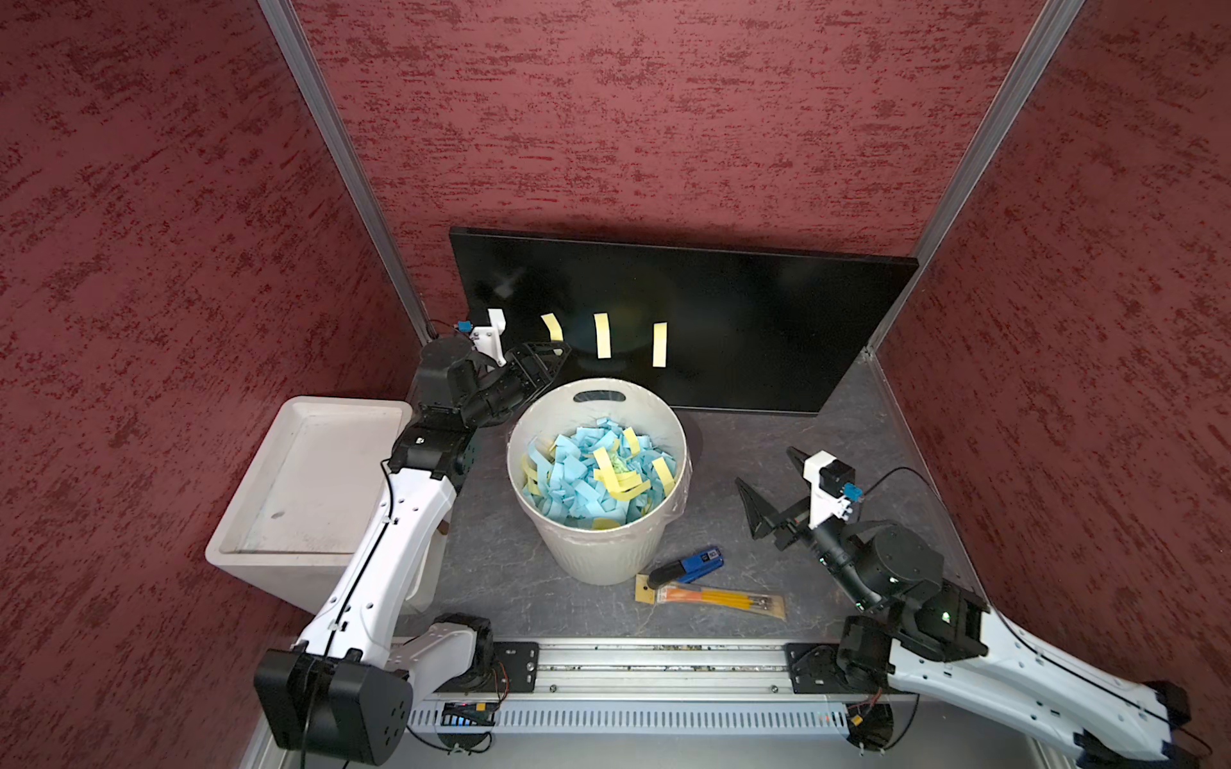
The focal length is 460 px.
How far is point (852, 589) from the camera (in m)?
0.54
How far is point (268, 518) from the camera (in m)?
0.67
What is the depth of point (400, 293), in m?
1.12
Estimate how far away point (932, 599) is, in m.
0.52
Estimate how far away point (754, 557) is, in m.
0.88
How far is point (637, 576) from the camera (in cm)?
83.4
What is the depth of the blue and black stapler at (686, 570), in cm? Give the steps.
Edge pixels: (648, 582), (725, 557)
Real span ≈ 15.2 cm
Span in pixels = √((725 - 648)² + (582 - 557)²) = 81 px
Distance from the camera = focal length × real span / span in pixels = 460 × 15.2 / 81 = 86.3 cm
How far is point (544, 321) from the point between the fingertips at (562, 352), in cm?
5.4
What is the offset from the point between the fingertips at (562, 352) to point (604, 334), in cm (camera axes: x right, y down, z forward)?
6.5, -2.7, 0.0
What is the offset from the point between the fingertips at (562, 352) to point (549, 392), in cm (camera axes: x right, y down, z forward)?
-2.5, 6.2, 3.0
